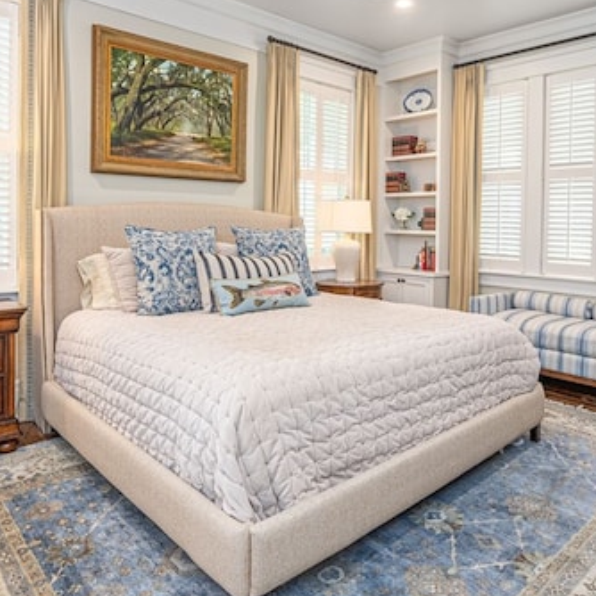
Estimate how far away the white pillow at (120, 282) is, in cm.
323.4
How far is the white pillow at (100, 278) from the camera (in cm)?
326.0
